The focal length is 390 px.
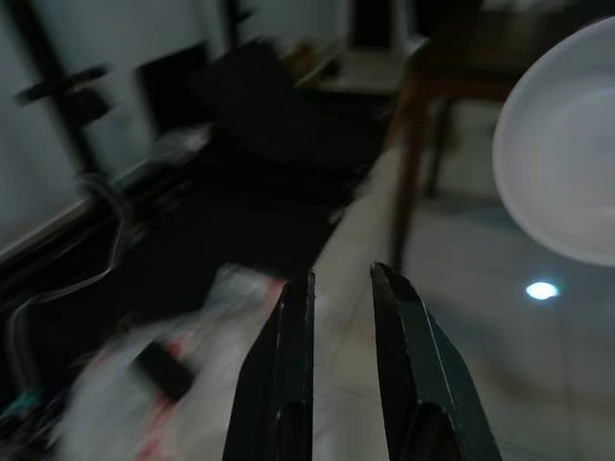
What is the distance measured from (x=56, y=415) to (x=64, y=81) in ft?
2.71

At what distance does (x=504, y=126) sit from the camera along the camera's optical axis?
255 mm

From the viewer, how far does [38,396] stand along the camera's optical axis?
0.88 metres

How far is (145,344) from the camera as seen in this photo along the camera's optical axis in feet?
2.82

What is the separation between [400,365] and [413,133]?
0.78 meters

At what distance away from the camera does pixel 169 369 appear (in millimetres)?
775

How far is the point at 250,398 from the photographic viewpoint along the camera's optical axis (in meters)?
0.07

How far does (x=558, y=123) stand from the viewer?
0.880ft

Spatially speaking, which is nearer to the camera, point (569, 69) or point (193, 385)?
point (569, 69)

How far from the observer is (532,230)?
9.79 inches

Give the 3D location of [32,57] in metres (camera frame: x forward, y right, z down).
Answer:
(0.969, -0.697, -0.422)

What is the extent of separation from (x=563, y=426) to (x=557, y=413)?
0.090 feet

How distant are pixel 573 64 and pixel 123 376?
86.9 centimetres

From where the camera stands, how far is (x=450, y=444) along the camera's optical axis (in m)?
0.06

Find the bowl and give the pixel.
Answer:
(566,172)

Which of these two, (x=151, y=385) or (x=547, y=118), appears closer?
(x=547, y=118)

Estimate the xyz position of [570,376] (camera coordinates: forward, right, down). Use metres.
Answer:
(0.908, 0.599, 0.349)

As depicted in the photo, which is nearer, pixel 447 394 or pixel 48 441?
pixel 447 394
